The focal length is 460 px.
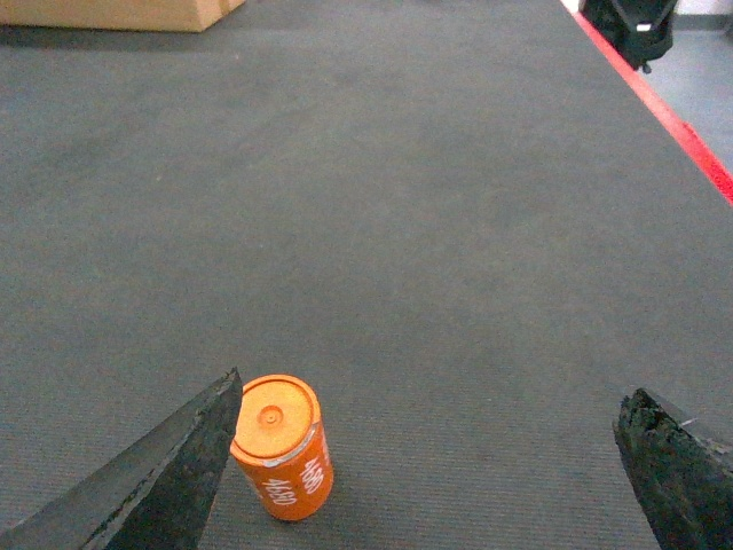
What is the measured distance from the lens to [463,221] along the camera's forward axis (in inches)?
18.06

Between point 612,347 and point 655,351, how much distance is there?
0.103 ft

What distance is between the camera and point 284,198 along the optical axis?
0.488m

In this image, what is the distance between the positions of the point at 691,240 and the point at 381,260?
0.296 m

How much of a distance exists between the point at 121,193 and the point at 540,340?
1.472 ft

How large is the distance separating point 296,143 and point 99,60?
0.495 meters

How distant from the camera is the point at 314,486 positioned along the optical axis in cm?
23.4

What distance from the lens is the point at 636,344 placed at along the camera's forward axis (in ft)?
1.129

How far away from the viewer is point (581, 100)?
68.2 centimetres

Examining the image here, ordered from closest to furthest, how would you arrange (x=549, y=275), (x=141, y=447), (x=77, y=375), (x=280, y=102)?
(x=141, y=447), (x=77, y=375), (x=549, y=275), (x=280, y=102)

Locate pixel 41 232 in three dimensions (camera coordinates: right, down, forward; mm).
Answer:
(-326, -53, 449)

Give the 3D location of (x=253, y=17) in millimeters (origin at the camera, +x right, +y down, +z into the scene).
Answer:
(-261, -575, 982)

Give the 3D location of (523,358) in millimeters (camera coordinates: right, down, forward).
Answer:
(108, 53, 335)

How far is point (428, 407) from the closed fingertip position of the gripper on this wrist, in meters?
0.213

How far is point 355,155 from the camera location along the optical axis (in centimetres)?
55.7

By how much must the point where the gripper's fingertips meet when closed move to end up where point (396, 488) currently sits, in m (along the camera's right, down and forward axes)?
(0.003, 0.095, 0.166)

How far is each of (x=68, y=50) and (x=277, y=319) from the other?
2.663 ft

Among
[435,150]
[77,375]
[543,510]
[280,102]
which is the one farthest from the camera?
[280,102]

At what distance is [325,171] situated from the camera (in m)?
0.529

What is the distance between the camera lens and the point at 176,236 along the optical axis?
1.447 ft

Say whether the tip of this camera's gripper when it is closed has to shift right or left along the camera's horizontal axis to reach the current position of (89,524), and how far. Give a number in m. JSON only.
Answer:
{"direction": "left", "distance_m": 0.048}

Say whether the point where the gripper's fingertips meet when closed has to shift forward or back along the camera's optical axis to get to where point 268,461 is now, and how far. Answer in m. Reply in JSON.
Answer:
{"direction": "forward", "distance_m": 0.097}

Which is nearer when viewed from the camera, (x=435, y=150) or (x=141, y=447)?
(x=141, y=447)

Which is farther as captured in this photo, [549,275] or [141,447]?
[549,275]

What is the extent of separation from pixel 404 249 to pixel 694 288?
249 mm

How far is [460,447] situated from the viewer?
0.933 feet

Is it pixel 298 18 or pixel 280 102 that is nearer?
pixel 280 102
